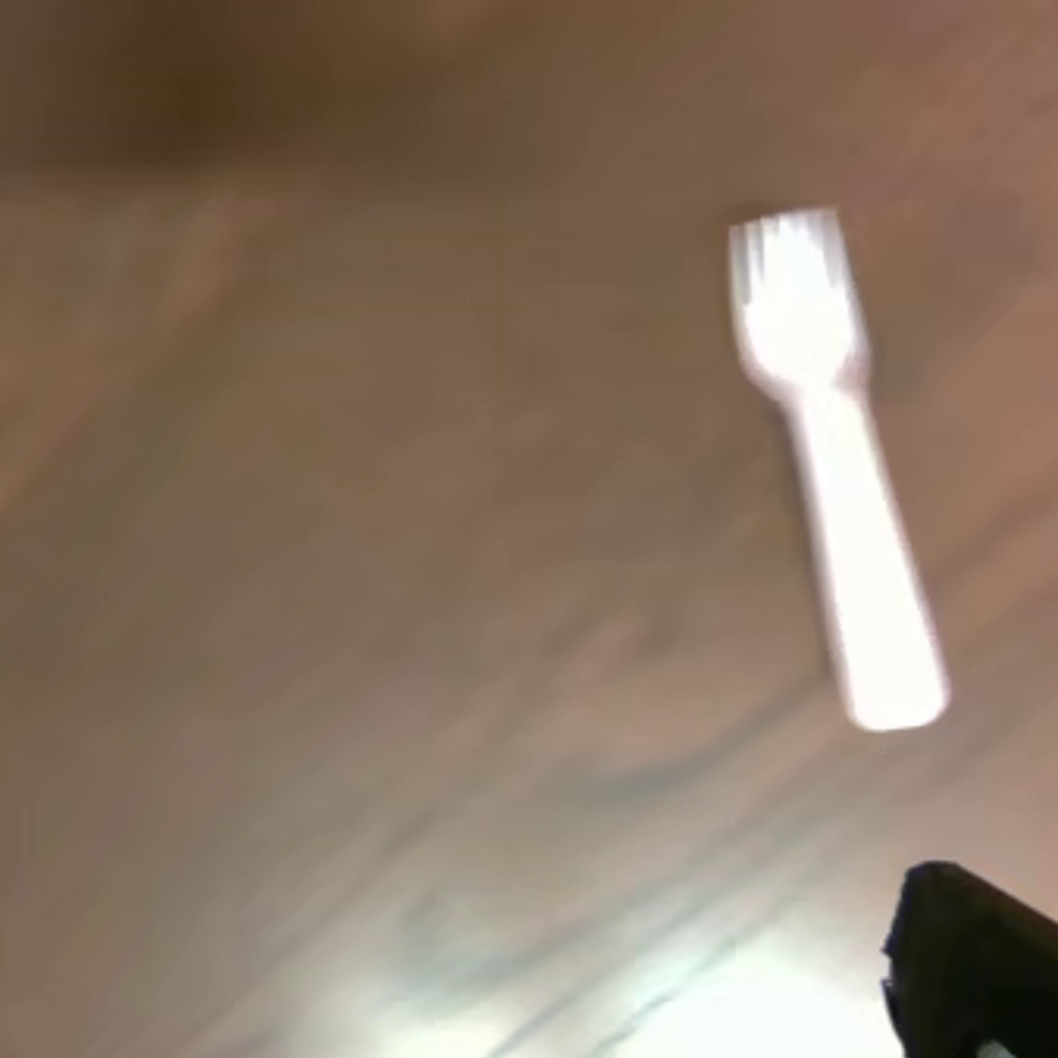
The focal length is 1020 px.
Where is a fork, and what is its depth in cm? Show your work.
Position in the image: (799, 330)
Edge pixels: (773, 216), (894, 727)
Apparent size = sqrt((894 - 773)**2 + (727 - 216)**2) = 525 px
Actual size ~ 16.1 cm
Depth = focal length * actual size / apparent size = 1020 * 16.1 / 525 = 31.3 cm
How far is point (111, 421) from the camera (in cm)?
31.2
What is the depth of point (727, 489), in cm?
31.0
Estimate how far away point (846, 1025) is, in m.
0.315
